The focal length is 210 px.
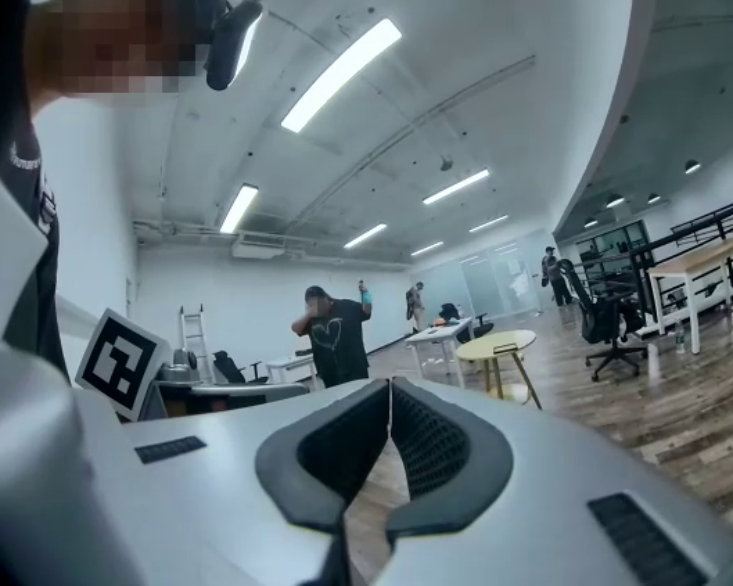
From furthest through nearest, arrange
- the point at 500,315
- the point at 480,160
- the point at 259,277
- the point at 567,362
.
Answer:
the point at 500,315 → the point at 259,277 → the point at 480,160 → the point at 567,362

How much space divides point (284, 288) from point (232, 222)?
231.8 centimetres

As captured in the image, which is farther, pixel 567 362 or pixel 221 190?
pixel 221 190

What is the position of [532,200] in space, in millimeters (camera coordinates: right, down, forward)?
(4965, -2750, 4761)

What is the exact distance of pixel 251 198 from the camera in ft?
7.697

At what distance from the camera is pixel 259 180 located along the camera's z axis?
2.838 m

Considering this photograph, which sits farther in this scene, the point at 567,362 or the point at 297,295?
the point at 297,295

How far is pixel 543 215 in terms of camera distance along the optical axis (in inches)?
182.10

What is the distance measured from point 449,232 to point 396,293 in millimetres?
2838

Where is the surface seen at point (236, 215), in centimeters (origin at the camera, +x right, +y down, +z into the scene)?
(-183.1, -103.5, 259.1)

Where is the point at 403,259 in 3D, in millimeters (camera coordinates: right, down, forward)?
(1284, -1148, 7066)

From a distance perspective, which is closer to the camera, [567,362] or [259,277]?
[567,362]

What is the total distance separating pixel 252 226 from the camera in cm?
408.0

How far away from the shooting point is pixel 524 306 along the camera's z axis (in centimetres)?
501.3

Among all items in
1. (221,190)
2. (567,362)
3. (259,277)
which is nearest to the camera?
(567,362)

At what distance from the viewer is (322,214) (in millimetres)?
4694

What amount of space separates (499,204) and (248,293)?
725.9cm

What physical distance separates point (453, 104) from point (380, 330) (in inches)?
236.94

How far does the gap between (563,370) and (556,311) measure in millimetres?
3590

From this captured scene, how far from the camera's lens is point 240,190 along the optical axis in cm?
214.7

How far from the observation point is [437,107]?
190.8 centimetres

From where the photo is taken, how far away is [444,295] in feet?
20.686

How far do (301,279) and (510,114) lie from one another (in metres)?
5.567
